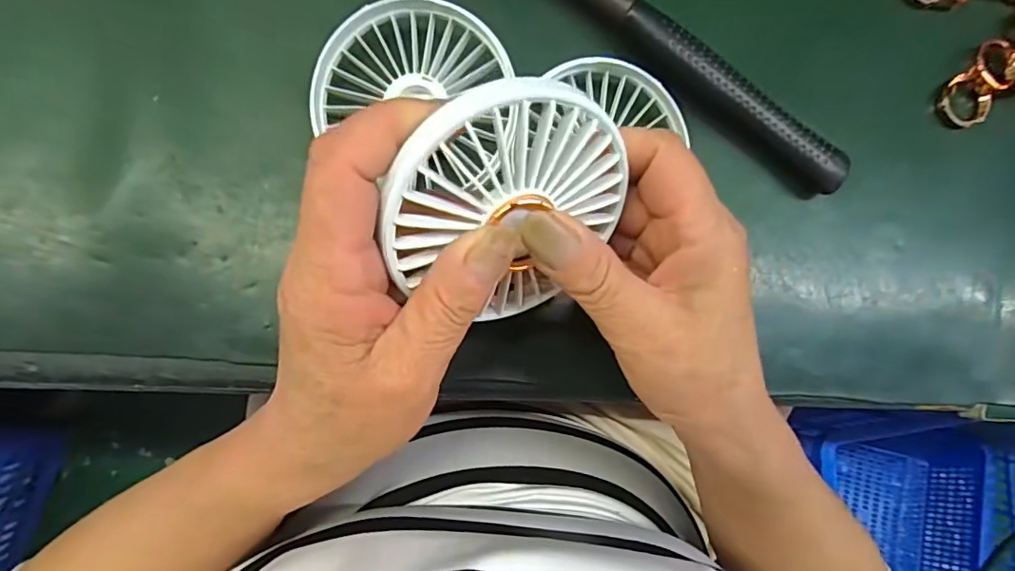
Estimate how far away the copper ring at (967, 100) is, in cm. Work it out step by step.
Edge pixels: (934, 100), (994, 100)
Physical size ≈ 3.2 cm
Apparent size = 994 - 934 = 60 px
Focal length ≈ 530 px
Depth = focal length · physical size / apparent size = 530 · 3.2 / 60 = 28.3 cm
